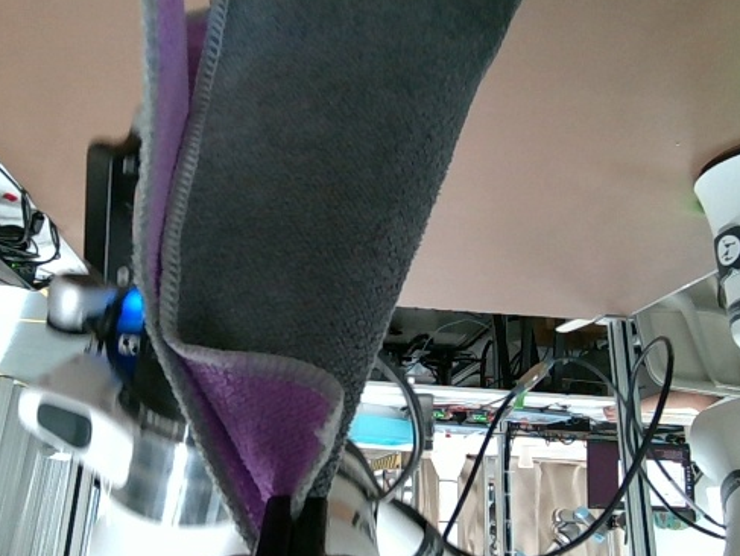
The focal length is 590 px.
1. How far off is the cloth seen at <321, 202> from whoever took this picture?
roughly 0.16 m
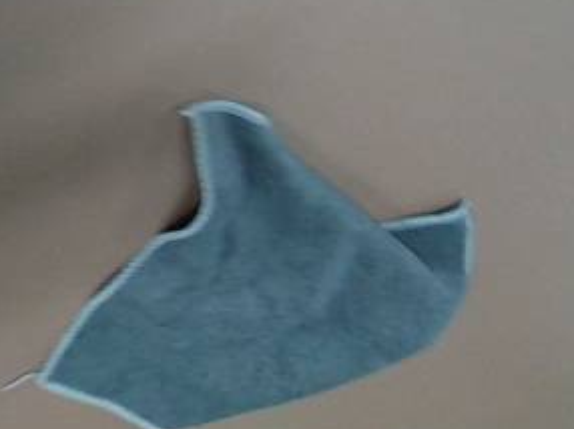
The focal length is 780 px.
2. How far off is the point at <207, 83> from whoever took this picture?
roughly 0.40 m
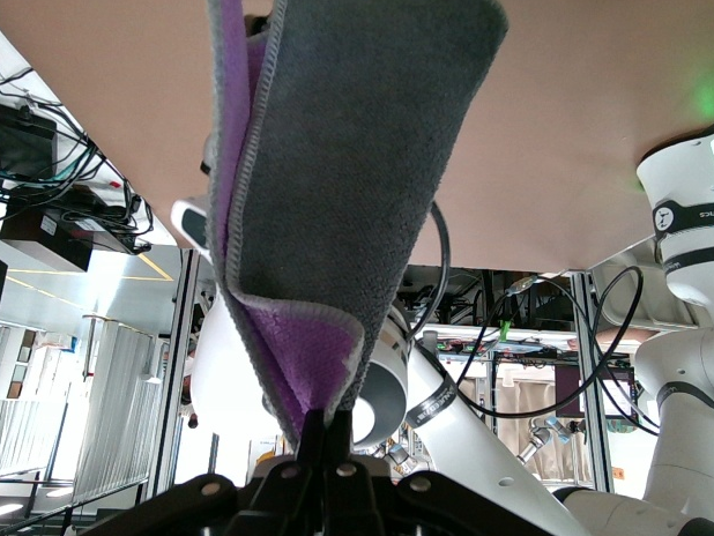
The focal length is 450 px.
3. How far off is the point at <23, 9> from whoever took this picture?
roughly 0.52 m
